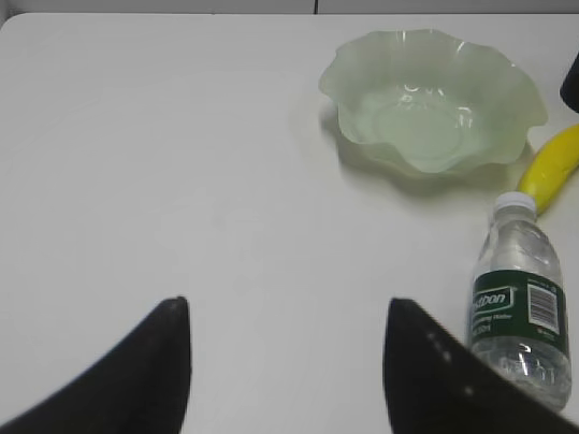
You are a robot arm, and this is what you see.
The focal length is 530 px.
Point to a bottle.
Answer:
column 521, row 294
